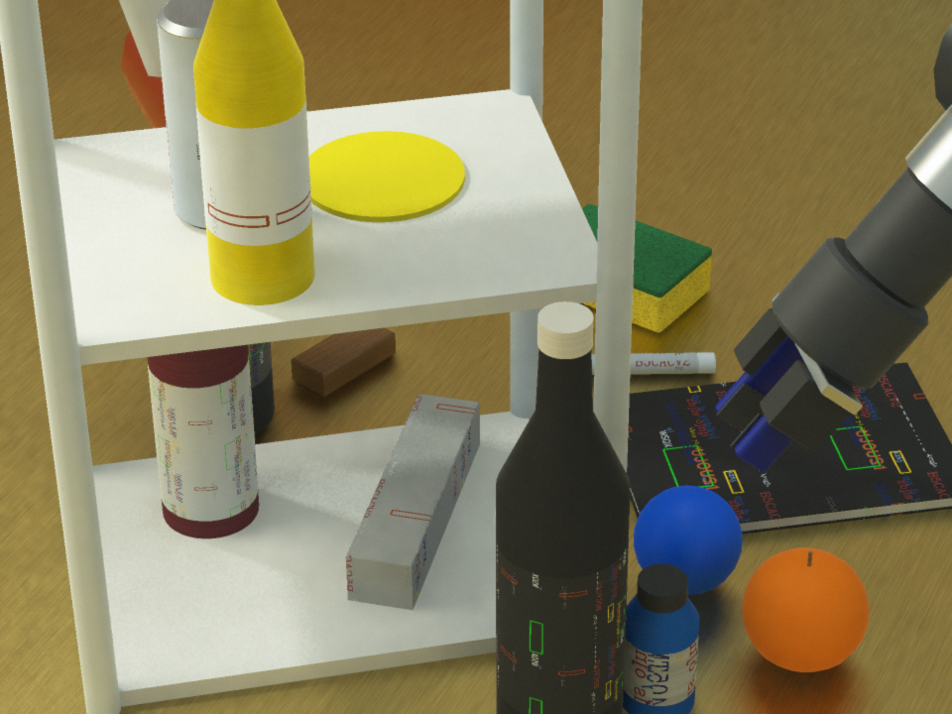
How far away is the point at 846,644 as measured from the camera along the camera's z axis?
1.567 meters

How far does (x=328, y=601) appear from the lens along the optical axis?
1639 millimetres

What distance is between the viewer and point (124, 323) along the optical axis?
1.441 meters

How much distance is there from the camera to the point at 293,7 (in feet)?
7.629

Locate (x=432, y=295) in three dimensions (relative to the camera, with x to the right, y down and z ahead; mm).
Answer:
(-24, -35, 1463)

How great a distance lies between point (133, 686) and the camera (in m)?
1.576

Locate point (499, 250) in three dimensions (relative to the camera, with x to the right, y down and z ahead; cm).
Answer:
(1.4, -6.2, 150.0)

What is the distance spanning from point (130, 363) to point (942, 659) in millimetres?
632

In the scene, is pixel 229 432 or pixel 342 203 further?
pixel 229 432

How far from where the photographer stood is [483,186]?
5.110 ft

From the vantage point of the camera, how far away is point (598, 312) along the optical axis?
147.9 cm

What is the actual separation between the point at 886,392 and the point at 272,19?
634 millimetres

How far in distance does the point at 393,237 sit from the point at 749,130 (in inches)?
27.42

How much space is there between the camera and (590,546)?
56.46 inches

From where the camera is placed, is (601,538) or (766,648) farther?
(766,648)

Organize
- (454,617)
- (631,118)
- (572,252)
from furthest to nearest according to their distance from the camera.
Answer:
(454,617)
(572,252)
(631,118)

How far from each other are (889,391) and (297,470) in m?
0.422
